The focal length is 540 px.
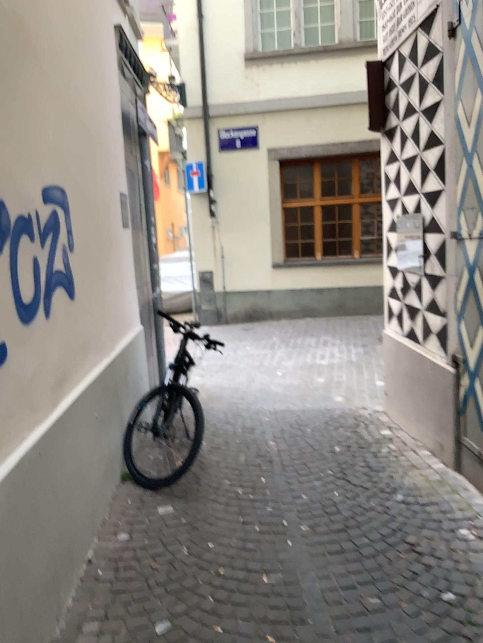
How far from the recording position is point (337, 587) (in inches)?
94.4

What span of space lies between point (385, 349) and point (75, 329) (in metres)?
2.64

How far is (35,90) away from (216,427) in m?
3.00

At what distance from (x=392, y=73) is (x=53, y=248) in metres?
2.86

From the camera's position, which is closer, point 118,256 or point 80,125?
point 80,125

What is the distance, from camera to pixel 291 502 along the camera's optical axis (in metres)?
3.23

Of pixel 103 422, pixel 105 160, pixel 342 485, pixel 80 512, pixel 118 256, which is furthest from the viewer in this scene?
pixel 118 256

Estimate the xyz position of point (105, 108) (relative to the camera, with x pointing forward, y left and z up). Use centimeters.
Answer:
(384, 97, 150)

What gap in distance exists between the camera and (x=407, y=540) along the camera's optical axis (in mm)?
2721

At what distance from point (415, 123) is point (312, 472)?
2436 mm

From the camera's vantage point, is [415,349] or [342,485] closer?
[342,485]

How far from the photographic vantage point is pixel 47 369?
90.8 inches

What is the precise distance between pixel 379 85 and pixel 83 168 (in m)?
2.53

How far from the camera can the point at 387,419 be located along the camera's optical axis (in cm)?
452

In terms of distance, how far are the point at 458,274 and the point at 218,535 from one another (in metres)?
1.98

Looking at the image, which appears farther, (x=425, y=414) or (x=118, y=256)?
(x=118, y=256)

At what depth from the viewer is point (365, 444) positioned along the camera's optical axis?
404cm

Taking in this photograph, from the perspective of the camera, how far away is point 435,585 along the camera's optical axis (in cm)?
236

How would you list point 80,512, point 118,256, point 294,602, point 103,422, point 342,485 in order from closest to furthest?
point 294,602 → point 80,512 → point 103,422 → point 342,485 → point 118,256

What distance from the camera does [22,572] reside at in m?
1.83

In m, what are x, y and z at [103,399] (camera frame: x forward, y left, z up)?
(3.19, 0.82, -0.47)

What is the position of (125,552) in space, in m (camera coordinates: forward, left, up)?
(2.67, 0.57, -1.15)

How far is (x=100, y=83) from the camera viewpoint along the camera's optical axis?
368cm
